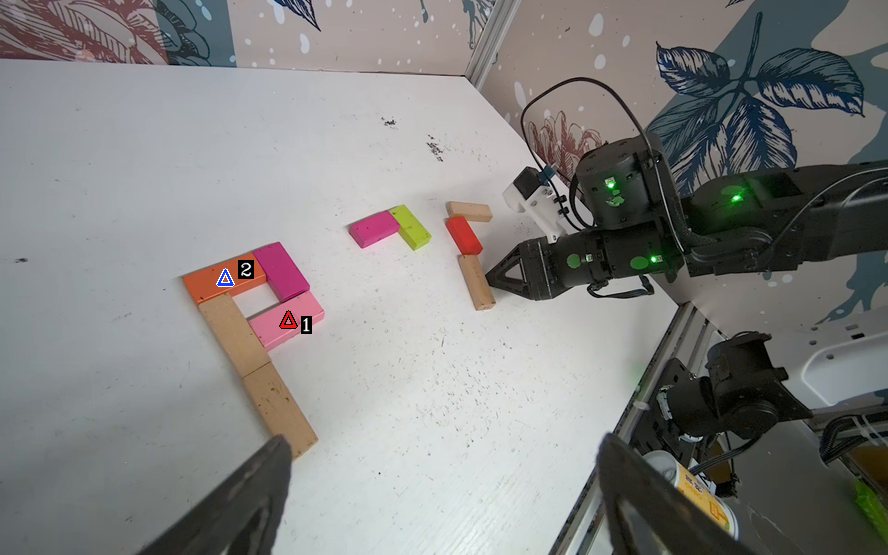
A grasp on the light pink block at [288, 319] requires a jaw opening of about 3 cm.
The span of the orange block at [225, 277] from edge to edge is 3 cm.
